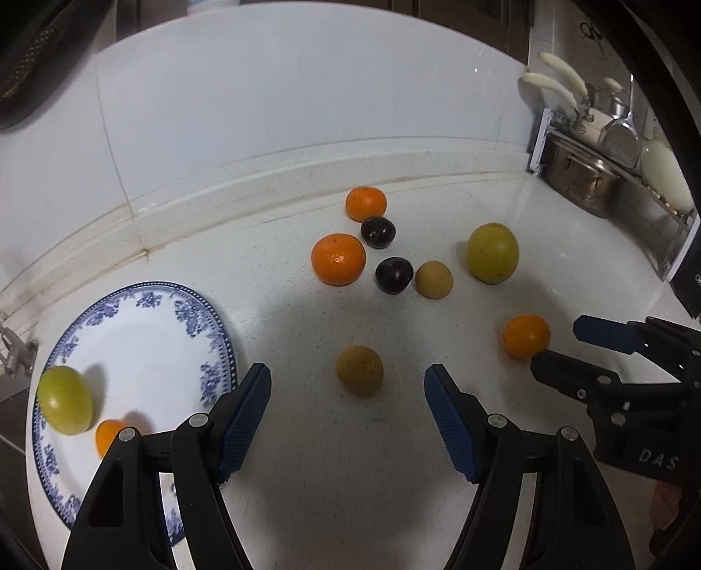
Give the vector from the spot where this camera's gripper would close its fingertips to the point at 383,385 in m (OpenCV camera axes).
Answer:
(0.021, 0.017, 0.020)

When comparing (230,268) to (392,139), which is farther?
(392,139)

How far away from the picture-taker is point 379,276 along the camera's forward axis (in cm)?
19.4

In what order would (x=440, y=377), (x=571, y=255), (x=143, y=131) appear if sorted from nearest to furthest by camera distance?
(x=440, y=377) < (x=143, y=131) < (x=571, y=255)

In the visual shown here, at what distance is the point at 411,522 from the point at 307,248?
0.22 m

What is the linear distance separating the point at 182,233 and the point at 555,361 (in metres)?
0.34

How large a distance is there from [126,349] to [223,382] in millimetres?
102

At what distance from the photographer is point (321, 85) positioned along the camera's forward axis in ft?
0.75

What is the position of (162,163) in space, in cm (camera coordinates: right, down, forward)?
(-19.2, -13.9, 20.6)

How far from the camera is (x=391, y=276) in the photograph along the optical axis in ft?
0.62

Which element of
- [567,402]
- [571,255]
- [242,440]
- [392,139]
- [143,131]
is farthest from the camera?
[392,139]

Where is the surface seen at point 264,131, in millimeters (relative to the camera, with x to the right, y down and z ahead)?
(-90, -178, 241)

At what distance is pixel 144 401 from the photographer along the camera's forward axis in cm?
12.9

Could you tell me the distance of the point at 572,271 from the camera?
23.0 centimetres

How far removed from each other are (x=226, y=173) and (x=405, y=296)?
228 mm

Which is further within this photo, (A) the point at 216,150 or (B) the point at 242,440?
(A) the point at 216,150

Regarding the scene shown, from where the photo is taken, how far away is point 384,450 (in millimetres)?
124

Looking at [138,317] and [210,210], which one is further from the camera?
[210,210]

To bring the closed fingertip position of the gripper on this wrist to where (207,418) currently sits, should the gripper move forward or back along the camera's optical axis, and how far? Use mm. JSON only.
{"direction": "back", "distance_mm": 57}

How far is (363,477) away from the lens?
4.50 inches

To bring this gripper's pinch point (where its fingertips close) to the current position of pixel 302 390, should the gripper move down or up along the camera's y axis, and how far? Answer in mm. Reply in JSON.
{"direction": "down", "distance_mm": 19}

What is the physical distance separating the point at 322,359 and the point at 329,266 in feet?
0.21

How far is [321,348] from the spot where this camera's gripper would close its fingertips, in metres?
0.04

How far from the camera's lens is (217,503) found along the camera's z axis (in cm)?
4.4

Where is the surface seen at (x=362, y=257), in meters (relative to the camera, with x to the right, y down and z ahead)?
(0.010, -0.029, 0.194)

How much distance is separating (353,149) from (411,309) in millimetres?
225

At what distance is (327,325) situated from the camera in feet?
0.59
